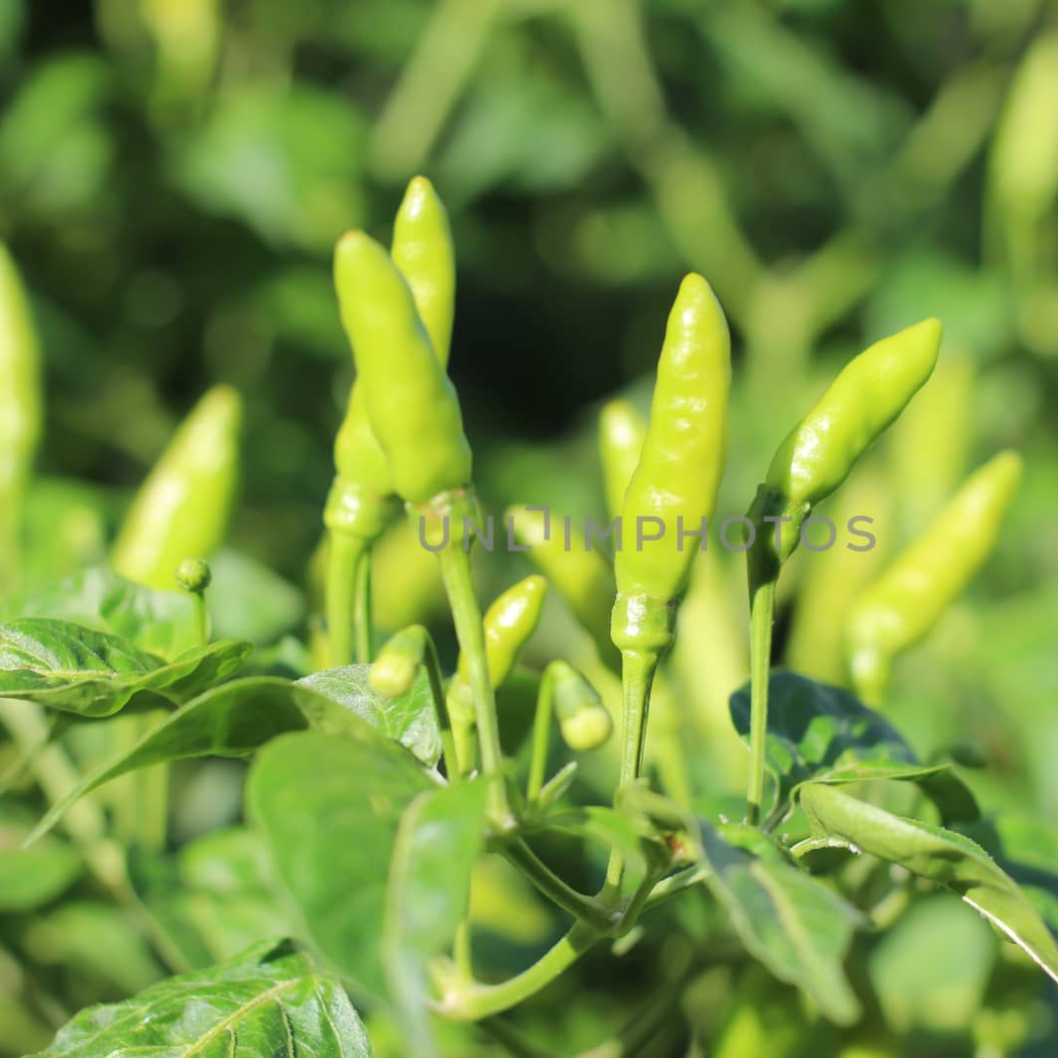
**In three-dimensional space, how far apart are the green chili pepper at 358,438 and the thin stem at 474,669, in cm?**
4.1 cm.

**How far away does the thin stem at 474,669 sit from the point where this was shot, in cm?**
18.8 cm.

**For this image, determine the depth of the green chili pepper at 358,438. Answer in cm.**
21.8 cm.

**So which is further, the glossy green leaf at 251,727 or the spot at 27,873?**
The spot at 27,873.

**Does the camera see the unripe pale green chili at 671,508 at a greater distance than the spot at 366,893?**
Yes.

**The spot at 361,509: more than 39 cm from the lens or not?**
No.

